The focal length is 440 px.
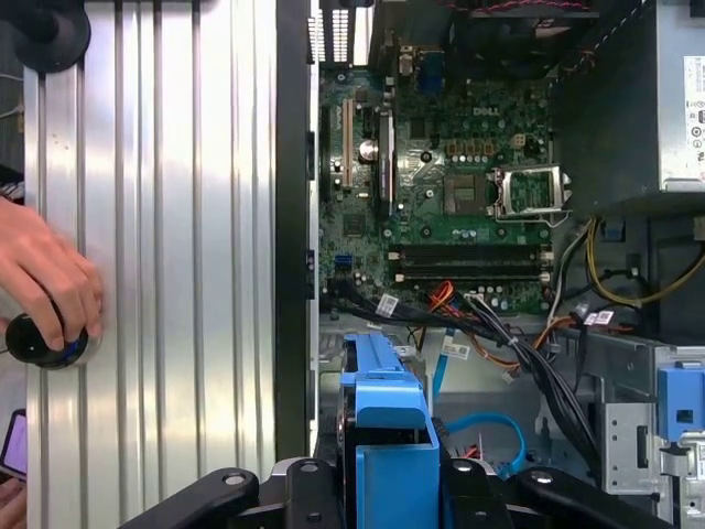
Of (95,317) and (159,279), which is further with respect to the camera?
(159,279)

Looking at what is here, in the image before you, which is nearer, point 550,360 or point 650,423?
point 650,423

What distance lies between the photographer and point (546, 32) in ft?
1.071

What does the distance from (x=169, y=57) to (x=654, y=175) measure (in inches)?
17.91

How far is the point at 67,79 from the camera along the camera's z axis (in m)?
0.450

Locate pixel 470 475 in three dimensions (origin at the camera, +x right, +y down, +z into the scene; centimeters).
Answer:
(3.0, 5.1, 10.8)

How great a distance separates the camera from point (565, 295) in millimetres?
443

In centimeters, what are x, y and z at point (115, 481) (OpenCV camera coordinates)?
(-24.0, 21.6, 44.2)

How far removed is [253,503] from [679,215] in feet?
1.503

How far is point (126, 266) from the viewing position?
0.446 meters

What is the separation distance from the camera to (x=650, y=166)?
305 millimetres

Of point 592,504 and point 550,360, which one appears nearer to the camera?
point 592,504

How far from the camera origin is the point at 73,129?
1.470 feet

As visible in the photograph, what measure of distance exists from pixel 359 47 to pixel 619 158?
0.831ft

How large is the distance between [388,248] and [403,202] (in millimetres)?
48

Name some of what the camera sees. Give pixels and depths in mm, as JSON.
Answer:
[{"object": "round black knob", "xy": [39, 342], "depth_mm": 392}]

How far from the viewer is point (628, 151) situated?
0.329m

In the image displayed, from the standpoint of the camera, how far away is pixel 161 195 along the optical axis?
17.65 inches
